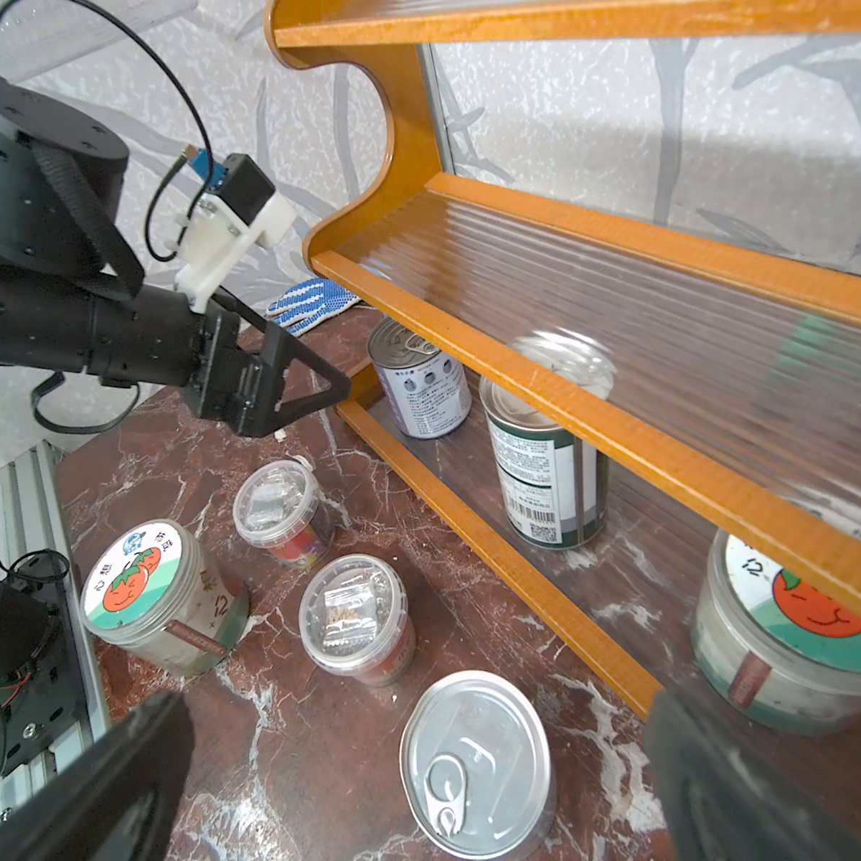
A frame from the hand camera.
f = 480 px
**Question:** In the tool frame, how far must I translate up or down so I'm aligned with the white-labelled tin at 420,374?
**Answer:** 45 millimeters down

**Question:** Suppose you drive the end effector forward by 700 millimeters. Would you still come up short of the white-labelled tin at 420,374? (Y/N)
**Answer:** N

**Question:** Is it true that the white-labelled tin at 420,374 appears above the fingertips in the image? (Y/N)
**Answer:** Y

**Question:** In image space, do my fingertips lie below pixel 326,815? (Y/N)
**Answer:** N

